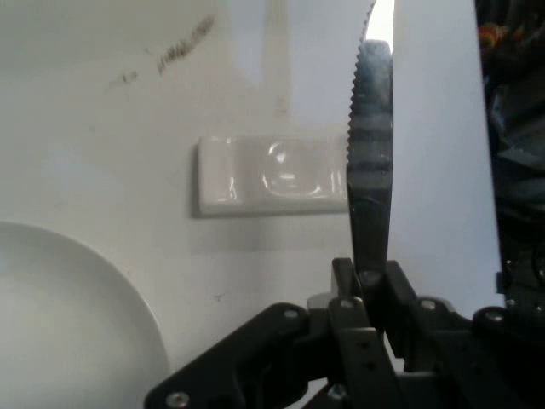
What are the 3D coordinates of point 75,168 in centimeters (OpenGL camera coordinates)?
(-10.6, 1.9, -27.9)

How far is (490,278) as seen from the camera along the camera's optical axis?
0.299 metres

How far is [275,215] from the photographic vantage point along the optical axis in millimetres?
288

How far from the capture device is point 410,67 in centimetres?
31.4

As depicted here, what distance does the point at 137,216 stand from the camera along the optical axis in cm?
27.9

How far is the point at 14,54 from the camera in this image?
28.5 centimetres

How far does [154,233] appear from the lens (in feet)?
0.913

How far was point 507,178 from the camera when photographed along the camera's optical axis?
694mm

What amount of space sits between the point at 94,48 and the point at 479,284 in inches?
10.06

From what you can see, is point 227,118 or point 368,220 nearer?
point 368,220

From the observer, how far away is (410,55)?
0.315 meters

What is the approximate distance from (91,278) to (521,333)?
0.645 feet

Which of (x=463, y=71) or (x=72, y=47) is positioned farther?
(x=463, y=71)

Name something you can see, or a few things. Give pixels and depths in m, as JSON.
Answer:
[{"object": "serrated table knife", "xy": [370, 163], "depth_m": 0.163}]

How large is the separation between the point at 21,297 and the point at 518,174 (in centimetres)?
62.9

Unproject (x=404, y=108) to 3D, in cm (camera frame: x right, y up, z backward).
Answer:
(7.9, 5.7, -30.9)

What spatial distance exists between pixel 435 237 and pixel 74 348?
0.203 meters

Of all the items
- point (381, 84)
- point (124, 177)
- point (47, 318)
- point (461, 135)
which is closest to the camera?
point (381, 84)
